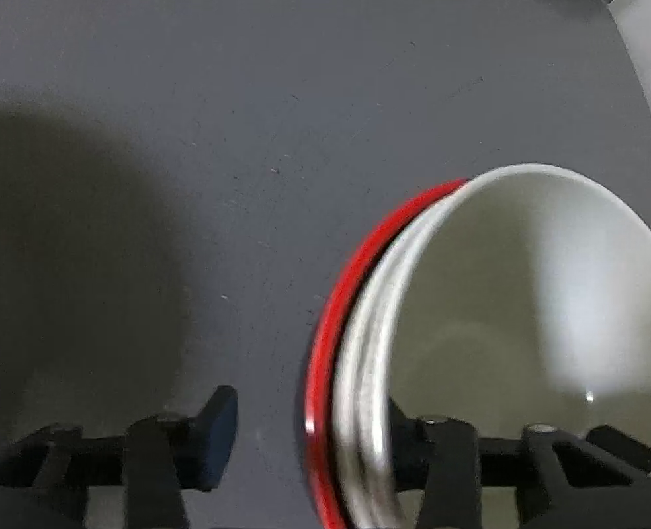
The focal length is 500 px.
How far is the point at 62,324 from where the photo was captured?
181 millimetres

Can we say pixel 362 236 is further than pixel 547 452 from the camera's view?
Yes

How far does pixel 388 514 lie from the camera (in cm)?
9.9

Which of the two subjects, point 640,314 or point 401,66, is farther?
point 401,66

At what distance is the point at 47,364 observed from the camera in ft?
0.572

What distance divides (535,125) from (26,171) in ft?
1.016

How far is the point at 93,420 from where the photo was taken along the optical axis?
0.175m

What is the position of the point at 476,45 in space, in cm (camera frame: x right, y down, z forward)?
(10.8, -15.5, 31.4)

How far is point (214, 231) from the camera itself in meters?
0.214

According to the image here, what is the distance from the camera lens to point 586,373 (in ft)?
0.613

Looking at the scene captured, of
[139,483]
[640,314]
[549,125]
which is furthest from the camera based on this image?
[549,125]

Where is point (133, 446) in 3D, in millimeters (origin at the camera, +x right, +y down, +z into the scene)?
(-35, 33, 81)

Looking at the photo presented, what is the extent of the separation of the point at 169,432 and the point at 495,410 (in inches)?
6.06

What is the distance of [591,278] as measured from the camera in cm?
18.0

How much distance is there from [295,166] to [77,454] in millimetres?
181

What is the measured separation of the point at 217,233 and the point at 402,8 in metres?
0.208

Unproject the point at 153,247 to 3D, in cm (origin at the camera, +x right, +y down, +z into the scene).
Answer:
(-7.4, -0.8, 20.3)

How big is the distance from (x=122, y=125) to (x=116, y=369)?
11.3 centimetres

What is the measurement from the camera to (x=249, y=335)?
0.207 meters

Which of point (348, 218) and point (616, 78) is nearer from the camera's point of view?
point (348, 218)

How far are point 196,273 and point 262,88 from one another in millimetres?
104

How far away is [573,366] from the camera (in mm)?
190

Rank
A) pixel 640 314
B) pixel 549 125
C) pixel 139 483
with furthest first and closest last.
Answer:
pixel 549 125 > pixel 640 314 > pixel 139 483
